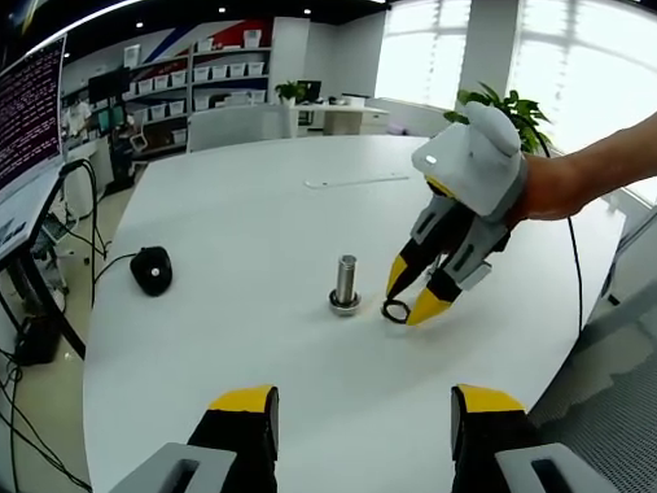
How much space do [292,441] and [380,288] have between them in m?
0.22

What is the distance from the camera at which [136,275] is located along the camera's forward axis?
0.30 meters

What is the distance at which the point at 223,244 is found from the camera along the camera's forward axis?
41.6 cm

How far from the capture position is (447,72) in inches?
109.48

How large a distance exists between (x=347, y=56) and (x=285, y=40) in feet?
3.79

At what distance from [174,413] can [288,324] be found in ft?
0.51

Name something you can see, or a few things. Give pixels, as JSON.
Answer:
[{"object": "potted plant", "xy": [506, 108]}]

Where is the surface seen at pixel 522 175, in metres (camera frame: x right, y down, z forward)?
(0.153, -0.061, 0.175)

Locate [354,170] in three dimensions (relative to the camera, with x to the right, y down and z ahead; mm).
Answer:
(71, -217, 759)

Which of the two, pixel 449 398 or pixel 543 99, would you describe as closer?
pixel 449 398

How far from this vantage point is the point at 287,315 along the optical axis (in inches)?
11.76

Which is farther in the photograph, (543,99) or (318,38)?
(318,38)

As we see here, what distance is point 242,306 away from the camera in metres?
0.31

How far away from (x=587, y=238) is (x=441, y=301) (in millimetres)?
761

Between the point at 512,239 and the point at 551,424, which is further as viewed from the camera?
the point at 512,239

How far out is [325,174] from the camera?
719mm

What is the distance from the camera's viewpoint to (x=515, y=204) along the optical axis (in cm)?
18.7

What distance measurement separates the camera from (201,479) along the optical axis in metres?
0.04
